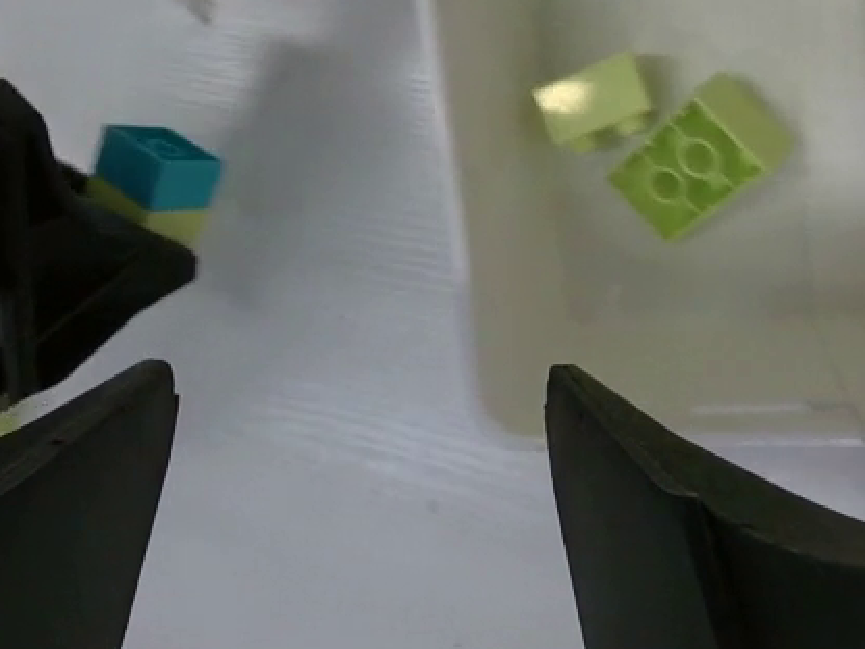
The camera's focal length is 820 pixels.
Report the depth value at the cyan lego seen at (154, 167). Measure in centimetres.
27.4 centimetres
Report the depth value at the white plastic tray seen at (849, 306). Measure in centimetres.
26.5 centimetres
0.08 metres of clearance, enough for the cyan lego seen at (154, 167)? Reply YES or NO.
YES
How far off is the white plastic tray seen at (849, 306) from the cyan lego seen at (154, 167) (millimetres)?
234 millimetres
